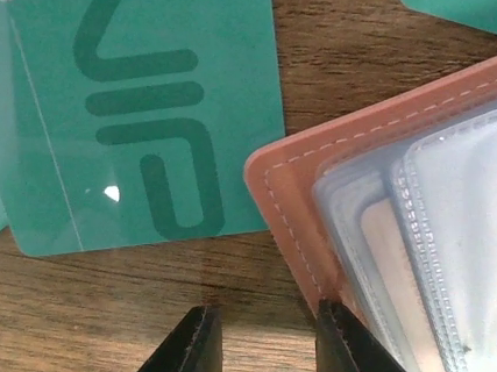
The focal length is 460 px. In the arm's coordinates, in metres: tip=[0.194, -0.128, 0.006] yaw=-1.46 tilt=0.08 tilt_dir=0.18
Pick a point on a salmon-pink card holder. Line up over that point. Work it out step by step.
Salmon-pink card holder: at (398, 207)
Going straight down, the gripper lands at: (270, 321)
Gap right in the image ≈ 0.021 m
Gap up in the image ≈ 0.034 m
Image right, in the arm's axes = (cos(yaw), sin(yaw)) = (cos(-1.46), sin(-1.46)) = (0.111, -0.994)
Image up, in the arm's axes = (-sin(yaw), cos(yaw)) = (0.994, 0.111)
Move = gap right · image right + gap up · image up = 0.021 · (0.111, -0.994) + 0.034 · (0.994, 0.111) = (0.036, -0.017) m
New position = tip + move = (0.194, -0.128) + (0.036, -0.017) = (0.230, -0.145) m
Distance to move = √(0.036² + (-0.017)²) = 0.040 m
Already lined up (within 0.02 m)? 0.040 ≥ 0.02, so no
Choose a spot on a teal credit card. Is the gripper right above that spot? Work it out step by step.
Teal credit card: at (101, 11)
Going straight down, the gripper lands at: (270, 321)
Gap right in the image ≈ -0.027 m
Gap up in the image ≈ 0.064 m
Image right, in the arm's axes = (cos(yaw), sin(yaw)) = (cos(-1.46), sin(-1.46)) = (0.111, -0.994)
Image up, in the arm's axes = (-sin(yaw), cos(yaw)) = (0.994, 0.111)
Move = gap right · image right + gap up · image up = -0.027 · (0.111, -0.994) + 0.064 · (0.994, 0.111) = (0.061, 0.034) m
New position = tip + move = (0.194, -0.128) + (0.061, 0.034) = (0.255, -0.094) m
Distance to move = √(0.061² + 0.034²) = 0.070 m
Lined up (within 0.02 m)? 0.070 ≥ 0.02, so no
